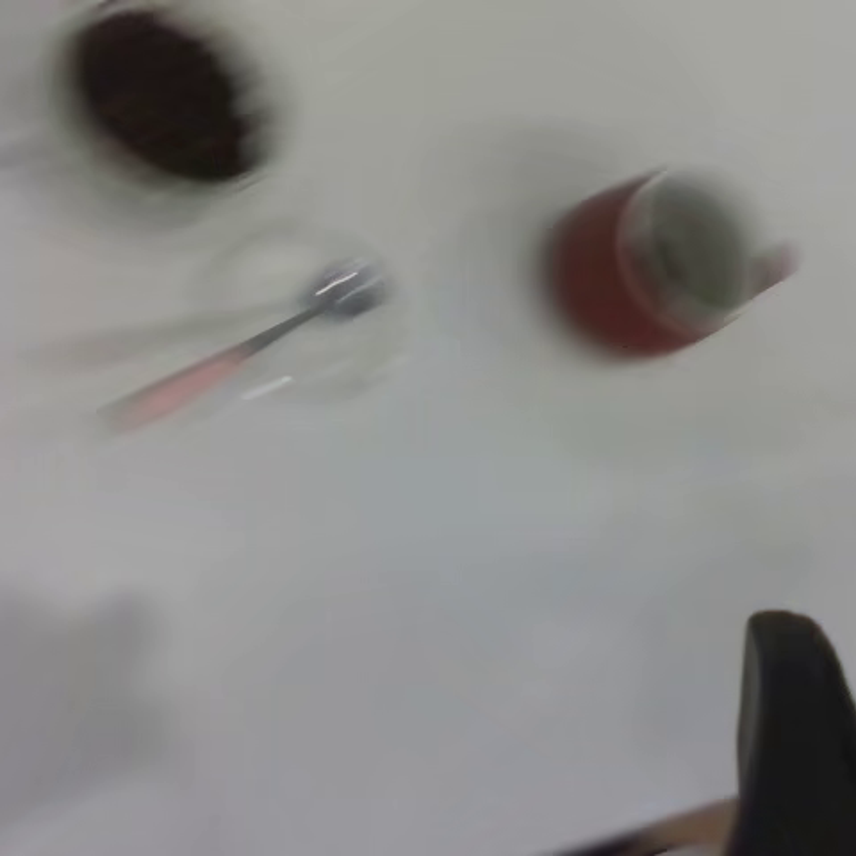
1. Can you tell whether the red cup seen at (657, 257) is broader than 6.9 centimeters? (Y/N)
Y
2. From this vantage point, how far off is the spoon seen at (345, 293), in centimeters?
52.3
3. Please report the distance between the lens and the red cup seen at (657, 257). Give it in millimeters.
504
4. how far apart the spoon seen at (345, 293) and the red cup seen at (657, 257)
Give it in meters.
0.149
